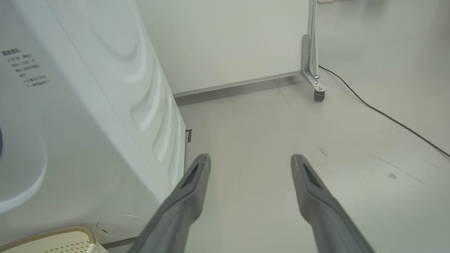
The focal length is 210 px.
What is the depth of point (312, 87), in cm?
87.8
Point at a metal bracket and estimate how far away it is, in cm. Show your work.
Position in the image: (307, 75)
Edge pixels: (302, 43), (316, 91)
Span in the image = √((316 − 302)² + (91 − 43)²) = 50 px
True span ≈ 19.8 cm
Distance from the camera = focal length × true span ÷ span in the image = 210 × 19.8 ÷ 50 = 83.2 cm
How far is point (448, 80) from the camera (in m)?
0.763
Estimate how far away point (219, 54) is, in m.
0.765
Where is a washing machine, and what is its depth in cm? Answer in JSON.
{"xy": [79, 125], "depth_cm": 25.8}
